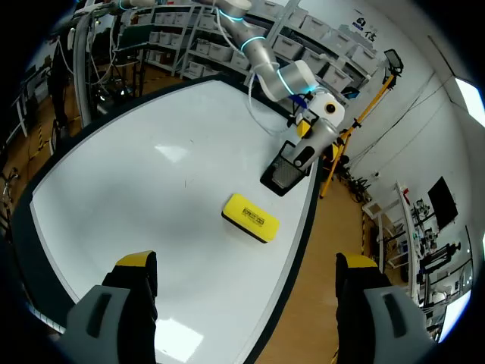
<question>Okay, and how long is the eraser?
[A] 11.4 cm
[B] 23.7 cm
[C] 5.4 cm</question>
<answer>A</answer>
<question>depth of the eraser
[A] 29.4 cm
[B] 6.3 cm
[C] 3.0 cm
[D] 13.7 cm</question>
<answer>A</answer>
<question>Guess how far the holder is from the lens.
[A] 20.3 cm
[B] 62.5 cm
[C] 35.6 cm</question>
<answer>C</answer>
